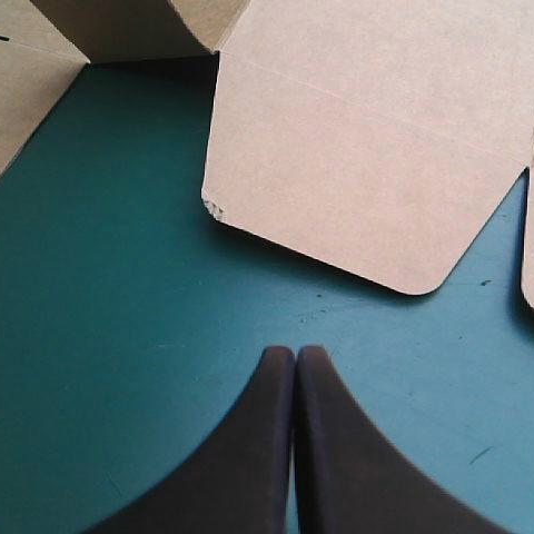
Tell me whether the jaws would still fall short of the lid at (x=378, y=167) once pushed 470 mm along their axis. No
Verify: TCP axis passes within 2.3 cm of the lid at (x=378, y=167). No
